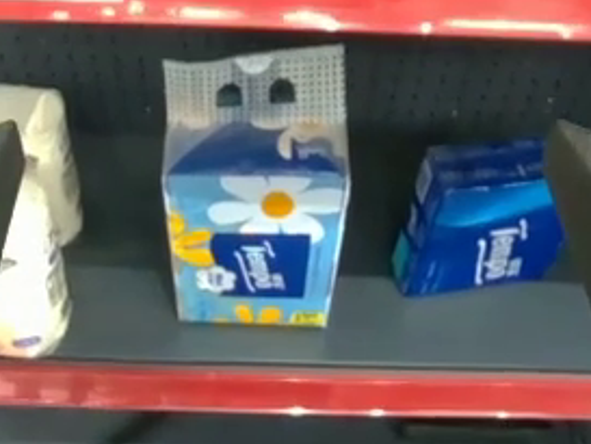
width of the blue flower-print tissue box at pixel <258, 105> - 5.1 inches
